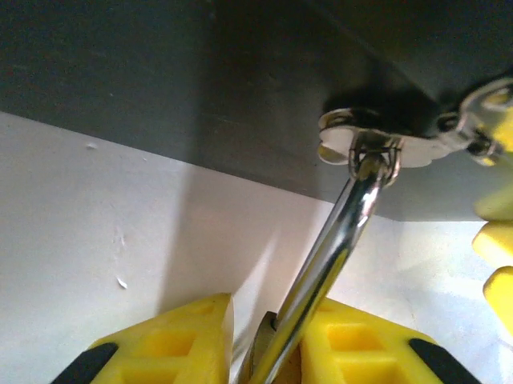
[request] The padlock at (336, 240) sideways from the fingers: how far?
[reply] 0.013 m right
